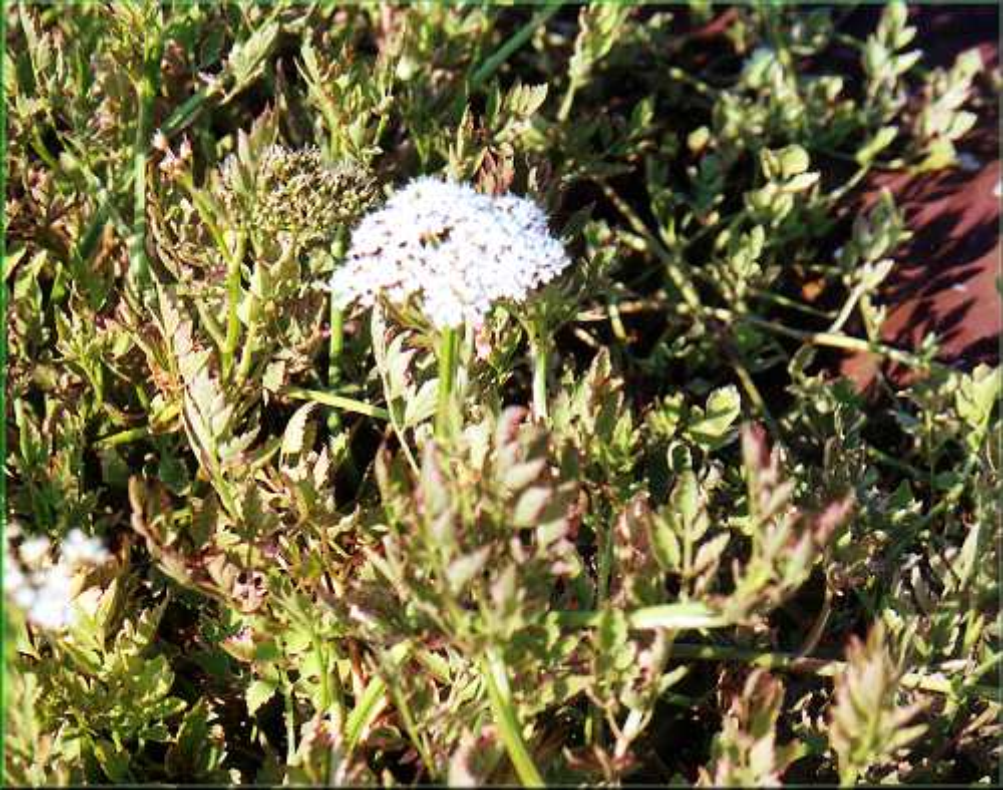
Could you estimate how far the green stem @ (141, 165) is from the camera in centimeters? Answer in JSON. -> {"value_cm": 54.6}
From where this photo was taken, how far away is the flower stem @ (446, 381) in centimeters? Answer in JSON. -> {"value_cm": 43.2}
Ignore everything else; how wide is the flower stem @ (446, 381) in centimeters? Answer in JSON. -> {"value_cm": 0.3}
